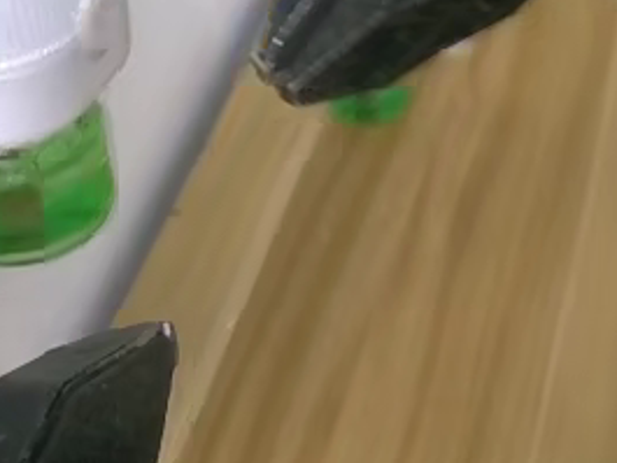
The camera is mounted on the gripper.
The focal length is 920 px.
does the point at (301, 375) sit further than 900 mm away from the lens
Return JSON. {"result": false}
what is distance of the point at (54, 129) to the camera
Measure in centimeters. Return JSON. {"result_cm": 17.5}
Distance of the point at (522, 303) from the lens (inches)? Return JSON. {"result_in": 16.0}
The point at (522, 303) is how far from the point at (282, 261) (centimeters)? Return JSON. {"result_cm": 11.3}
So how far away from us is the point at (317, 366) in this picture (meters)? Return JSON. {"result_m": 0.403}
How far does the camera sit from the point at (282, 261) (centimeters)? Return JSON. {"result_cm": 43.7}
